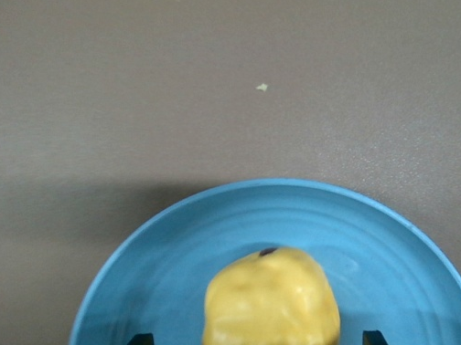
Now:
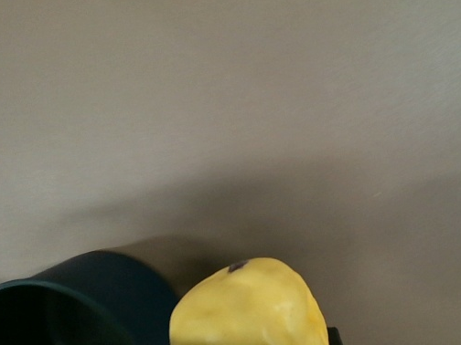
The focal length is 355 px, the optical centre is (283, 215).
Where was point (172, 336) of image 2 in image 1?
on the gripper
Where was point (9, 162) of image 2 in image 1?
out of view
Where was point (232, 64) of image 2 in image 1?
out of view
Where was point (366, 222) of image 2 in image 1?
out of view
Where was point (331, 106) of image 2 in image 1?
out of view
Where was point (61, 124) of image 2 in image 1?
out of view
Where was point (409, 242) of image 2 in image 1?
out of view
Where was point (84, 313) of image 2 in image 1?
out of view
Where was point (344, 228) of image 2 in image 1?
out of view
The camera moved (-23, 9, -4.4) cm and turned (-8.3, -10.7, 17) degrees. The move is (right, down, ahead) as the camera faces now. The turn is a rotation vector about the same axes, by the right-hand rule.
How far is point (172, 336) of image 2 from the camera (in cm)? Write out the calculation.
Same point in image 1: it moves with the camera, so can't triangulate
Depth by eye ~ 12.6 cm
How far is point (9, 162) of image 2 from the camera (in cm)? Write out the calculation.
Same point in image 1: out of view, so can't triangulate
Depth by eye ~ 32.0 cm
